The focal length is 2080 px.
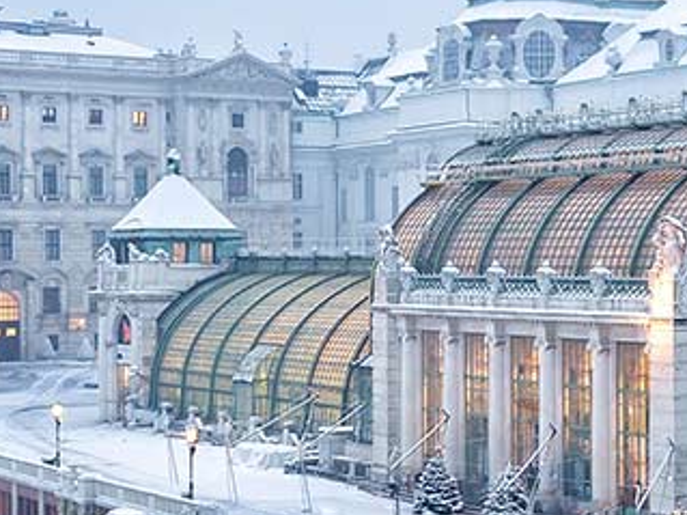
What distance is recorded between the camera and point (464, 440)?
218ft

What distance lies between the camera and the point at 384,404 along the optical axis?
6920 cm

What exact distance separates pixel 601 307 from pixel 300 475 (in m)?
18.0

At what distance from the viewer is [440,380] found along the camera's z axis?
67758 mm

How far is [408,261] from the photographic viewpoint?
7388 cm

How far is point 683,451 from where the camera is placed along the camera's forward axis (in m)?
56.6

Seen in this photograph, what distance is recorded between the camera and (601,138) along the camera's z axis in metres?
71.9

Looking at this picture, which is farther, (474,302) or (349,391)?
(349,391)

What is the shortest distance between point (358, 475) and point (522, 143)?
13.8 metres

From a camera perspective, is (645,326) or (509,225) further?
(509,225)

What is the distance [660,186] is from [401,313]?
980 centimetres

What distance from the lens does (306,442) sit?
253 feet

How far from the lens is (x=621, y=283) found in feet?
197

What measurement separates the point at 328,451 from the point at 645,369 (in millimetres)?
19813

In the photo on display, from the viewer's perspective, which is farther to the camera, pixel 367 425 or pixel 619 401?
pixel 367 425

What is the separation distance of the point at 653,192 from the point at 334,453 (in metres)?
17.0

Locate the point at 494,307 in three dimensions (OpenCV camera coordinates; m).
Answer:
(4.65, 1.52, 64.21)

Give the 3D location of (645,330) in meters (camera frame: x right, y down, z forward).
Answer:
(8.44, 2.04, 58.03)

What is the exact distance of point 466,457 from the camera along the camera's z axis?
217 ft

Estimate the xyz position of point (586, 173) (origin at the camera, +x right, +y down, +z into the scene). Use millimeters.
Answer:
(8222, -2847, 70343)

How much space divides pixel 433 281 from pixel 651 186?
323 inches
